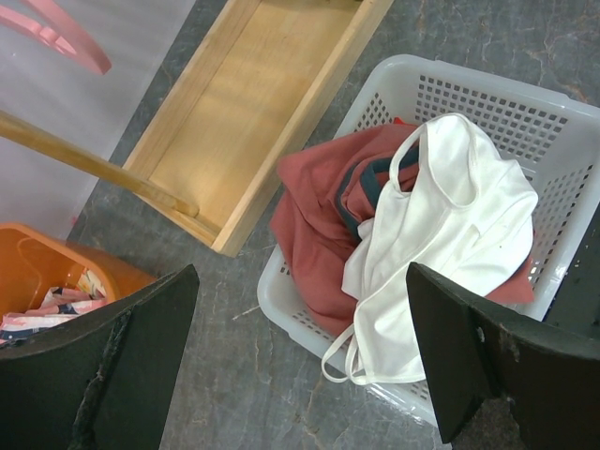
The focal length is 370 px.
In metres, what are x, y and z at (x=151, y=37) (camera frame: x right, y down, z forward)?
(-0.282, -0.346, 0.664)

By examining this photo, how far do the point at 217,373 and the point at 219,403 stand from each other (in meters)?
0.040

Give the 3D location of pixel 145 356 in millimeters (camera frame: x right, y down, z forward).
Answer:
(-45, 37, 102)

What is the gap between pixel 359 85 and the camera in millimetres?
555

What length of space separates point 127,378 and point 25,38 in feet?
2.035

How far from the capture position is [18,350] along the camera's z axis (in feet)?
0.224

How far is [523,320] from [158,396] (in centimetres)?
10.4

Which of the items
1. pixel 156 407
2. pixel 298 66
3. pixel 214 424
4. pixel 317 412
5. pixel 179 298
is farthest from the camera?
pixel 298 66

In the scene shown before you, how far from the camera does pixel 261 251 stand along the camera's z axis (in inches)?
21.46

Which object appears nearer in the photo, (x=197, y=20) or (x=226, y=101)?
(x=226, y=101)

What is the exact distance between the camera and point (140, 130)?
66.9cm

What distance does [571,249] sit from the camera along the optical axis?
336mm

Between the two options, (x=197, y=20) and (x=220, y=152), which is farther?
(x=197, y=20)

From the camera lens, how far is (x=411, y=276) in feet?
0.476

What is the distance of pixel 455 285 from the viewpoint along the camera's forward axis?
4.60 inches

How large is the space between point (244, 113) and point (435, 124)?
367mm

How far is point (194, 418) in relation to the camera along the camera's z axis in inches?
20.47

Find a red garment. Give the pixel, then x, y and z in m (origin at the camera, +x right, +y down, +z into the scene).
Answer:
(309,234), at (0.005, 0.009, 0.402)
